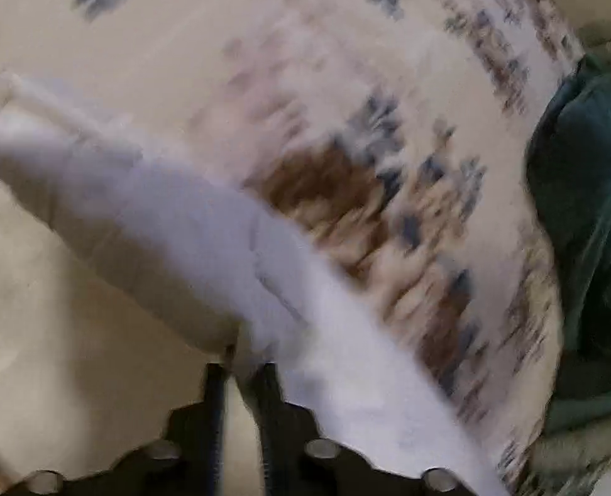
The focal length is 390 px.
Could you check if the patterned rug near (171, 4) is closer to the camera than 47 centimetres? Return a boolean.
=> true
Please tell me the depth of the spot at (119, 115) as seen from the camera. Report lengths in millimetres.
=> 216 millimetres
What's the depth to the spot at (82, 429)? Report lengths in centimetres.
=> 19.0 centimetres
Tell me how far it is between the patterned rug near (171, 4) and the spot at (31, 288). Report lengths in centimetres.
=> 22.4 centimetres
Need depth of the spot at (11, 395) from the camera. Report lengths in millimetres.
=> 166 millimetres
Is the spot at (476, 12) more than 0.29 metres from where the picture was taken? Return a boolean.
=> true
